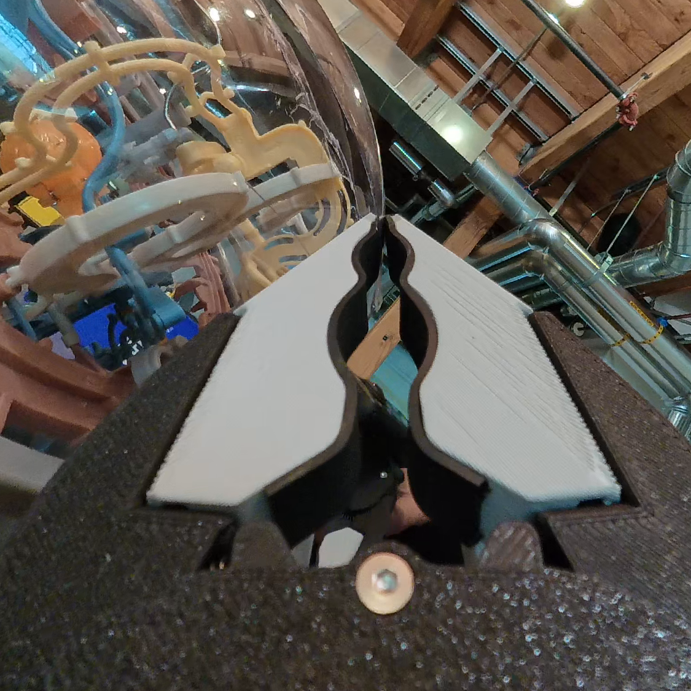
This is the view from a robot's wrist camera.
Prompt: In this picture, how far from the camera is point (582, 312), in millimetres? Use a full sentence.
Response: From where the picture was taken, point (582, 312) is about 3048 millimetres away.

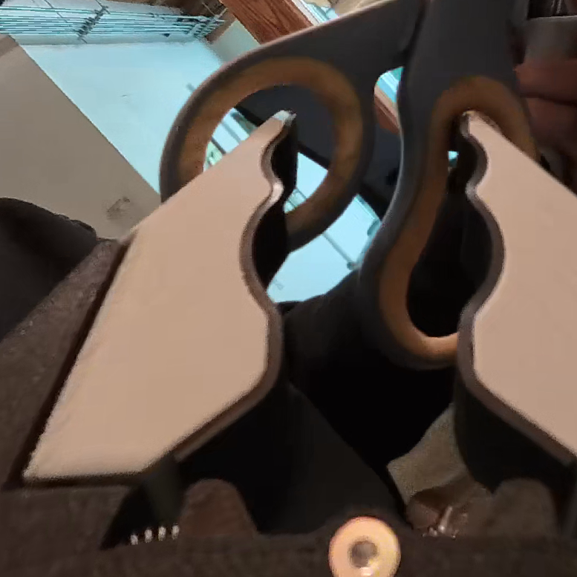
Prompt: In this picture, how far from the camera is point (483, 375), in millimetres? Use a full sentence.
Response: From where the picture was taken, point (483, 375) is about 73 millimetres away.

